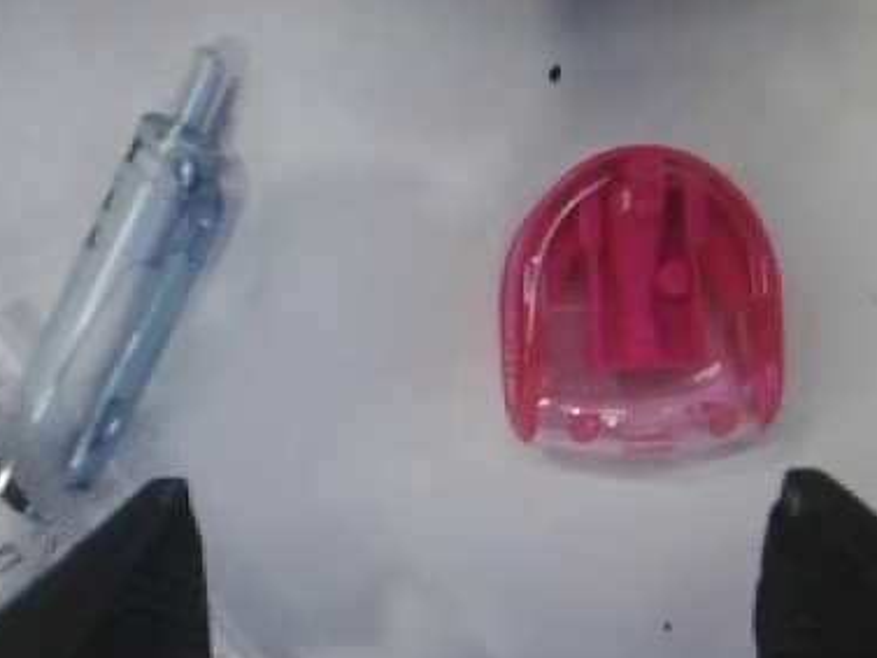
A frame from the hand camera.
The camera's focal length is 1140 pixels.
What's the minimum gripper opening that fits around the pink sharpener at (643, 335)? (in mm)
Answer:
around 37 millimeters
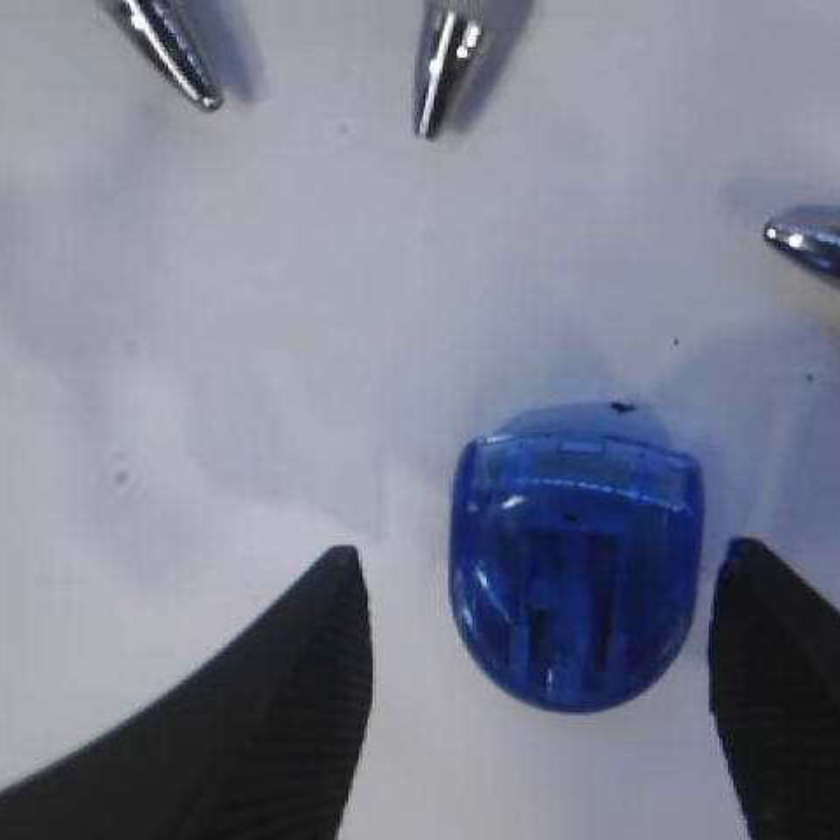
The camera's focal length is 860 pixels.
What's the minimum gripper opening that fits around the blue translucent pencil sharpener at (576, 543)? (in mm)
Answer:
around 36 millimeters
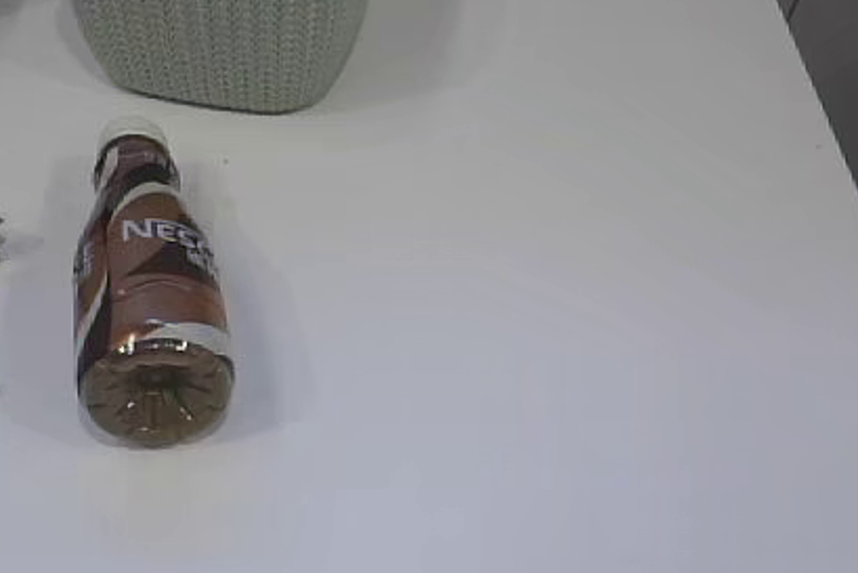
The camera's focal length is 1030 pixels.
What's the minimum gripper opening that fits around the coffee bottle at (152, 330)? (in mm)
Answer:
around 53 millimeters
